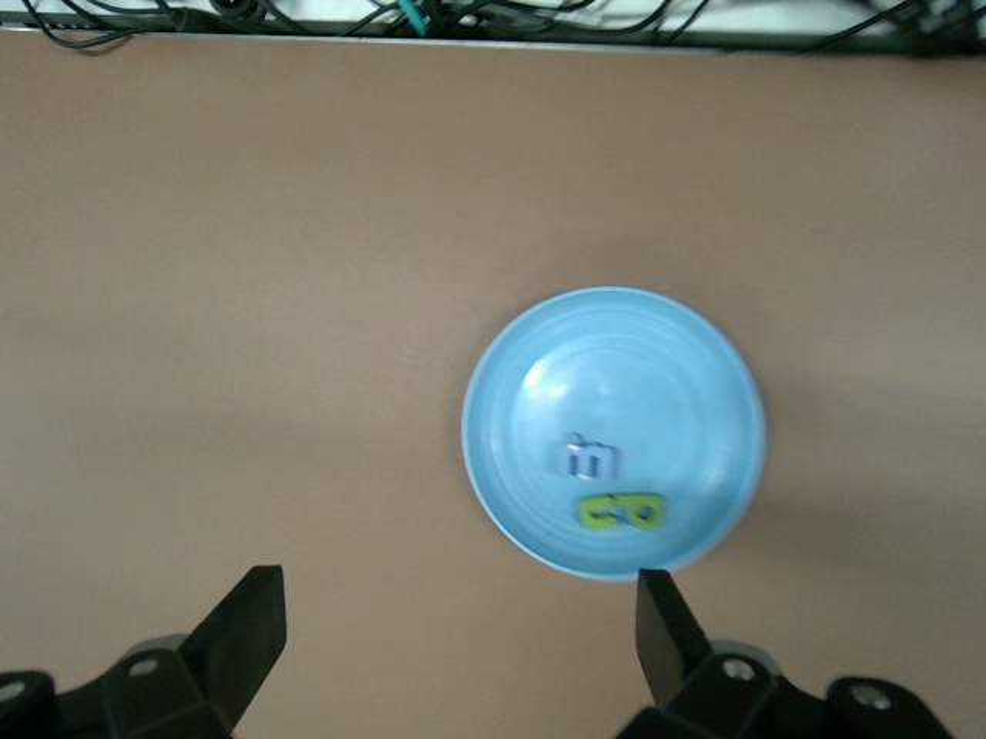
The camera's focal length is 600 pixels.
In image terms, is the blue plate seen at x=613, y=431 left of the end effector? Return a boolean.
false

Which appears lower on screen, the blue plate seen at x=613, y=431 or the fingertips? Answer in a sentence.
The fingertips are lower in the picture.

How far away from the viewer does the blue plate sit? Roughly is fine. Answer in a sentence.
The depth at the blue plate is 43 centimeters.

